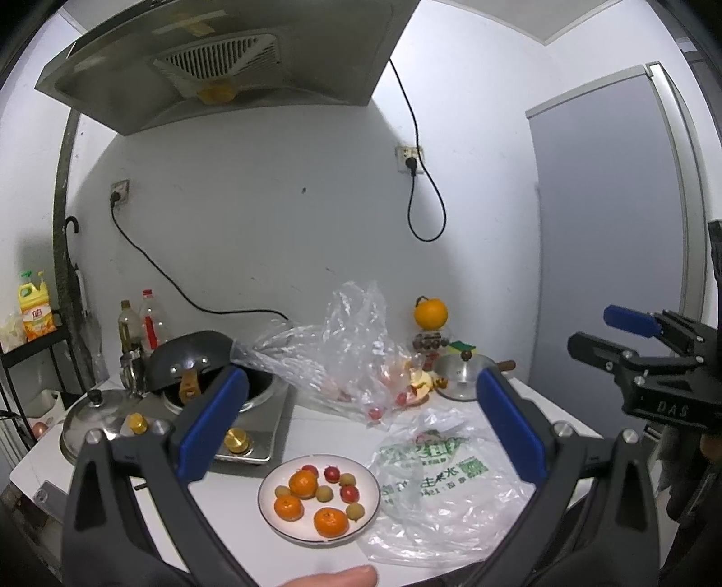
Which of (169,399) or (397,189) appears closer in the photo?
(169,399)

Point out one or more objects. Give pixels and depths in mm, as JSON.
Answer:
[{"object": "desk", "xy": [316, 429], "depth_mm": 521}]

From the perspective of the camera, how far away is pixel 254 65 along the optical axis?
0.487m

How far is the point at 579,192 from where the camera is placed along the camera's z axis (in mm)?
521

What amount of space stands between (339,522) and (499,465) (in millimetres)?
286

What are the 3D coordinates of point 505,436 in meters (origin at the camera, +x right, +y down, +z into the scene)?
(0.052, 0.052, 0.080)

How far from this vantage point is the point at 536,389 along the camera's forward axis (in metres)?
0.734

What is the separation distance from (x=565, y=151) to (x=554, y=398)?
2.384 feet

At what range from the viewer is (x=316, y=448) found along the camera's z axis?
1.511ft

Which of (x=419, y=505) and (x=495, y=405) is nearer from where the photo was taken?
(x=495, y=405)

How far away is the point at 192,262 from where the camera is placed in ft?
2.403

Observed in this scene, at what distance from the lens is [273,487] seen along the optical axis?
329 mm

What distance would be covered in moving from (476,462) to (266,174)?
87.6 centimetres

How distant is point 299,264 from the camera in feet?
2.604

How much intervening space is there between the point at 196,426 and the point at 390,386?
1.761 ft

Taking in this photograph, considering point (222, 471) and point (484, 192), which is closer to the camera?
point (222, 471)

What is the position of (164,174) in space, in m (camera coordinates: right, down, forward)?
(-0.629, -0.378, 0.672)

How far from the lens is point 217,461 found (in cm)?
39.2
